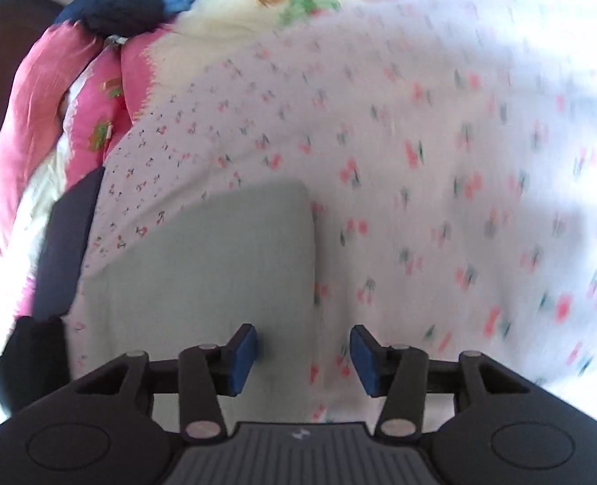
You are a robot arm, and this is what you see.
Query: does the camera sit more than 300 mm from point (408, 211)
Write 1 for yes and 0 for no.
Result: 0
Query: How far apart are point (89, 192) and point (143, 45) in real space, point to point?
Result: About 30.6 cm.
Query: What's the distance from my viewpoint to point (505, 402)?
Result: 5.5 cm or so.
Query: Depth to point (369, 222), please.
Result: Looks like 18.4 cm.
